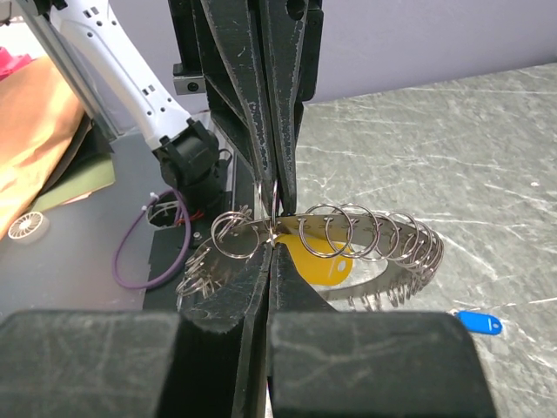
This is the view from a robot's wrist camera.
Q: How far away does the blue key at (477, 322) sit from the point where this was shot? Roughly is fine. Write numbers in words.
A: thirty-nine centimetres
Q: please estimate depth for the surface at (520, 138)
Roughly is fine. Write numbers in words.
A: fifty-eight centimetres
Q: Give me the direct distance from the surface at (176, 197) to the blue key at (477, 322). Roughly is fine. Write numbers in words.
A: forty-nine centimetres
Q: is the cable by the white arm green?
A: no, it's purple
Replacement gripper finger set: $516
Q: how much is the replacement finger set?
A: The replacement gripper finger set costs $516.
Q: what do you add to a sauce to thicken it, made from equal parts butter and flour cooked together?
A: a roux
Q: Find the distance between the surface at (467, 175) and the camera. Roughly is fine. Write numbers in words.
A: fifty-four centimetres
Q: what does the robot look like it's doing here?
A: The gripper is holding up a bunch of metal rings and thin metal pieces over the table.
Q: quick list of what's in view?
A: black gripper, metal rings, yellow tag, blue object, white robot arm, purple cable, orange sheet, marbled surface
